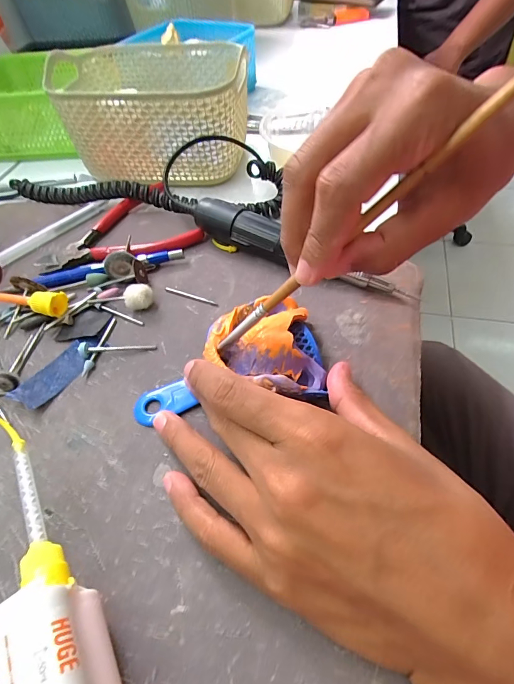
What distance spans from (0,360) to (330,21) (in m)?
0.73

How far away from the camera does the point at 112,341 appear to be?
0.25 m

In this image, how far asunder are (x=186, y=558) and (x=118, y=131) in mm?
321

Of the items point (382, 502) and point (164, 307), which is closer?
point (382, 502)

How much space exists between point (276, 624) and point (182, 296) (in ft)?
0.65

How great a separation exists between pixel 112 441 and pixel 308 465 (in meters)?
0.12

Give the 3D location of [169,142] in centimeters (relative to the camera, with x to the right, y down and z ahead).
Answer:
(-7.4, -16.8, 32.3)

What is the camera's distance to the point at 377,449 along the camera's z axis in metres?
0.14

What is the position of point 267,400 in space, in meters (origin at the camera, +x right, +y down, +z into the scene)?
(0.004, 0.024, 0.156)

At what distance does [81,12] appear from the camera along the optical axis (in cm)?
57.0

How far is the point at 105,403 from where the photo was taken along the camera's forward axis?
0.727ft

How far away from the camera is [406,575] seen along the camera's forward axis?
0.415 feet

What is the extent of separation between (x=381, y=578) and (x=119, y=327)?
20.7 centimetres

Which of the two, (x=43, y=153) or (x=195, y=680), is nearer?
(x=195, y=680)

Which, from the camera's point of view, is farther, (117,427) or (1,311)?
(1,311)

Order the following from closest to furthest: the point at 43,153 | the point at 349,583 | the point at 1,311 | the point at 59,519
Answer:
the point at 349,583
the point at 59,519
the point at 1,311
the point at 43,153

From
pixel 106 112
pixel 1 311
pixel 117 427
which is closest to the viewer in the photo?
pixel 117 427

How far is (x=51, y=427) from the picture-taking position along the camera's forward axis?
21.5 cm

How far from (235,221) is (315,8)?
24.88 inches

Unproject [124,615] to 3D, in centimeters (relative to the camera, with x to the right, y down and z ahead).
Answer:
(-5.5, 11.3, 15.9)

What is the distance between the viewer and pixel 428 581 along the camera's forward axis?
125 millimetres

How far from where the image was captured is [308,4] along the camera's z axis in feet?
2.21

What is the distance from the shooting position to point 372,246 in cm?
16.6
